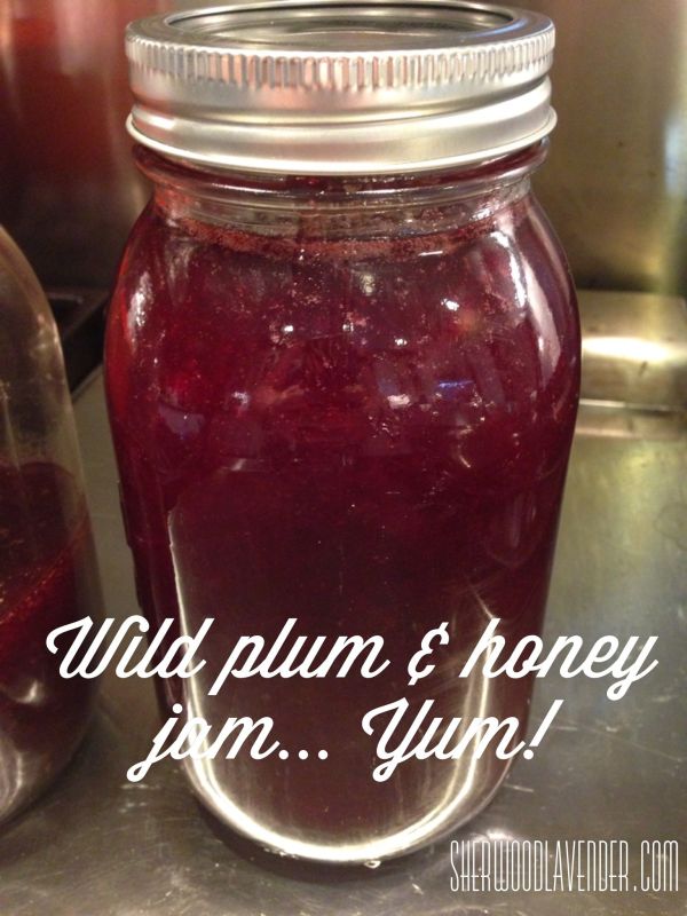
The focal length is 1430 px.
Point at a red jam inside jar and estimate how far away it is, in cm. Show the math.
Location: (341, 465)
Opposite edges: (341, 179), (347, 860)
Span in the image = √((347 − 341)² + (860 − 179)²) = 681 px
Real span ≈ 14.3 cm
Depth = focal length × real span / span in the image = 1430 × 14.3 / 681 = 30.0 cm
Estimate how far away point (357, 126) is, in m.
0.269
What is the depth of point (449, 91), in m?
0.272
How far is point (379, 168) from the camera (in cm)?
27.3
